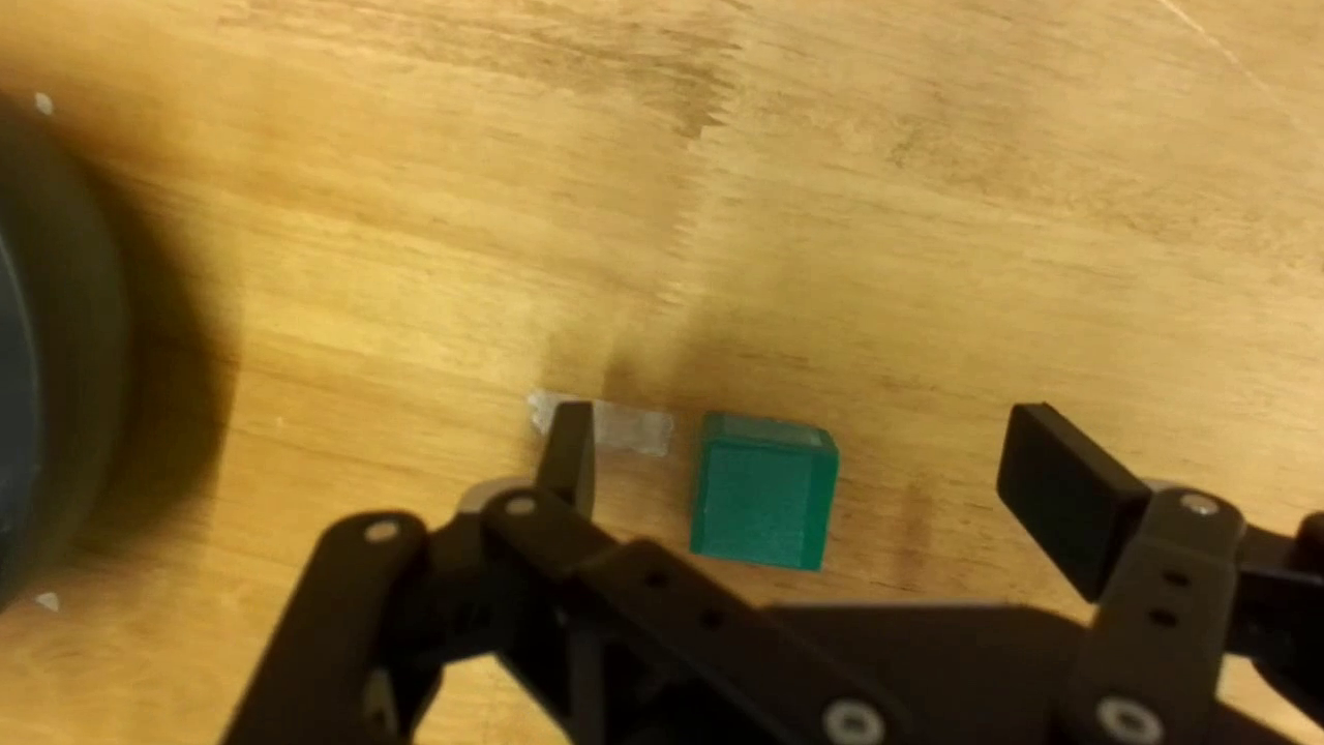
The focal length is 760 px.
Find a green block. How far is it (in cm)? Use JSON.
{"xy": [763, 497], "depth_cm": 18.6}
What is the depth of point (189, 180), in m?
0.21
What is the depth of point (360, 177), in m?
0.20
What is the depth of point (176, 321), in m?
0.21
